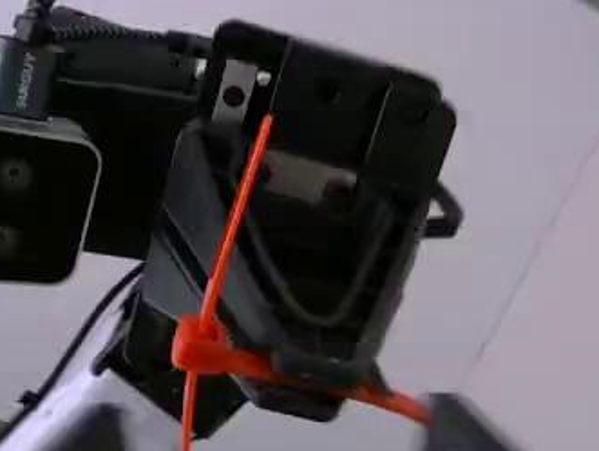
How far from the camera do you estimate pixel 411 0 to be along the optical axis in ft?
2.678

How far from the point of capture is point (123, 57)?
0.787 ft

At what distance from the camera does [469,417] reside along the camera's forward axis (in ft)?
0.279

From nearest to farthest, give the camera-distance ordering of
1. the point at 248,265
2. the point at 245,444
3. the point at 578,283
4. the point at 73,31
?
the point at 248,265, the point at 73,31, the point at 578,283, the point at 245,444

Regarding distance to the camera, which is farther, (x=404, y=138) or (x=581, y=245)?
(x=581, y=245)

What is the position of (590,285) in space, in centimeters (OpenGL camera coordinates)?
(30.7, -6.2, -76.7)

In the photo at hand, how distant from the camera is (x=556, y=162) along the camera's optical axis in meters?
0.870

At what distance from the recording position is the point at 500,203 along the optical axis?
0.874 meters

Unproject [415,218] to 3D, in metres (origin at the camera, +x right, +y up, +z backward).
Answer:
(0.028, 0.002, -0.172)

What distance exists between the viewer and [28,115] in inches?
7.05

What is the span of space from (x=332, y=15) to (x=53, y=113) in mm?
662

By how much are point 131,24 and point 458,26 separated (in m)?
0.380

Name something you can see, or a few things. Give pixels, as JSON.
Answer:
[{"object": "tie", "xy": [219, 279]}]

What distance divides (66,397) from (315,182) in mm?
181

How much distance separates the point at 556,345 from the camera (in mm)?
774

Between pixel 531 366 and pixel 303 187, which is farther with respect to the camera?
pixel 531 366

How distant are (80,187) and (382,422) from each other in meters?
0.800

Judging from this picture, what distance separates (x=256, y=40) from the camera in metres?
0.183
